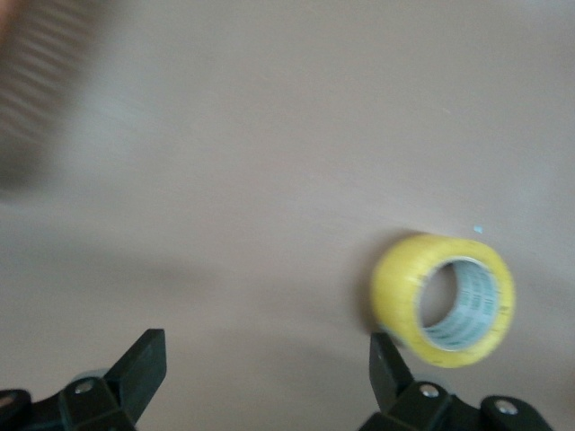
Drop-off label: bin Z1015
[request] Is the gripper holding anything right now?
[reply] No, nothing between the fingers
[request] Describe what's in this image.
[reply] A roll of yellow tape sits on a plain greyish surface near two black gripper fingers, with a blurry ridged brown object in the top left corner.
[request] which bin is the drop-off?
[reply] The drop-off is bin Z1015.
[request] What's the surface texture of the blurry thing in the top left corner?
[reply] Ridged, with parallel lines
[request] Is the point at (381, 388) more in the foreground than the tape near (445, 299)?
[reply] Yes
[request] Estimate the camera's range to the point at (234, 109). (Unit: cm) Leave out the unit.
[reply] 29.3
